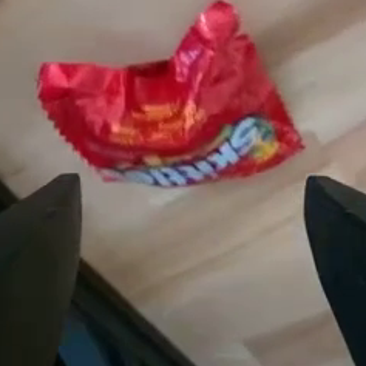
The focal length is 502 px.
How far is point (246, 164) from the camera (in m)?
0.172
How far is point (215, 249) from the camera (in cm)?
21.1
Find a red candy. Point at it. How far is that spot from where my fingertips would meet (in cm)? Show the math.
Where the fingertips would meet: at (195, 198), depth ≈ 11.0 cm
Red candy: at (169, 113), depth ≈ 15.3 cm
Forward = object depth - fingertip depth = 15.3 - 11.0 = 4.3 cm
Right of the fingertips ≈ -0.4 cm
Down from the fingertips ≈ -1.8 cm
Straight-line distance = √(forward² + right² + down²) = √(4.3² + (-0.4)² + (-1.8)²) = 4.7 cm
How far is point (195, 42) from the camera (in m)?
0.149
